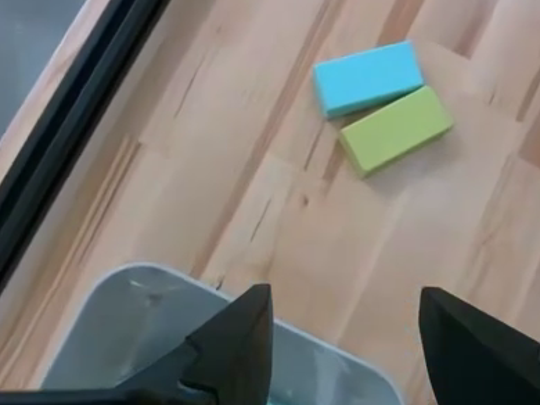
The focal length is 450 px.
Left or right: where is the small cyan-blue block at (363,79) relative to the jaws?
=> Right
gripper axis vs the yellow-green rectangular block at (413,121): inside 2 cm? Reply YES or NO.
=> NO
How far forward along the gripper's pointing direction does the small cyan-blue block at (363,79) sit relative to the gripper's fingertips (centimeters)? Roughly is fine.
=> 18 cm
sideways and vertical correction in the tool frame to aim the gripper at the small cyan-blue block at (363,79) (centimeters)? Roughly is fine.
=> Right: 2 cm, then up: 5 cm
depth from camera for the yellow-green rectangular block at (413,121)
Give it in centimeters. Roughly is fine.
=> 26 cm
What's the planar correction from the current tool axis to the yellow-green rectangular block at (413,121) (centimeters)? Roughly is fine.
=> Right: 4 cm, then up: 3 cm
